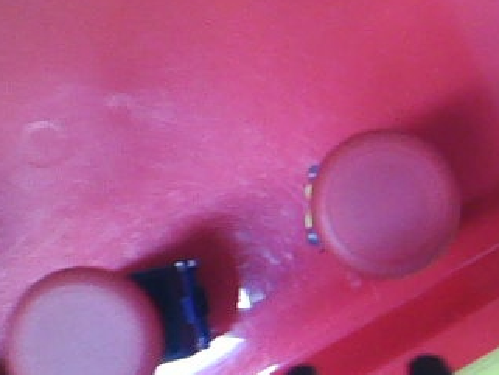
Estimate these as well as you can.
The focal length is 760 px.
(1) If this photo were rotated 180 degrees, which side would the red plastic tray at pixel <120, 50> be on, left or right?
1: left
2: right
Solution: 2
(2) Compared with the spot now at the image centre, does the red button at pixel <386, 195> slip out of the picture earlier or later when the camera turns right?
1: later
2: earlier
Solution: 1
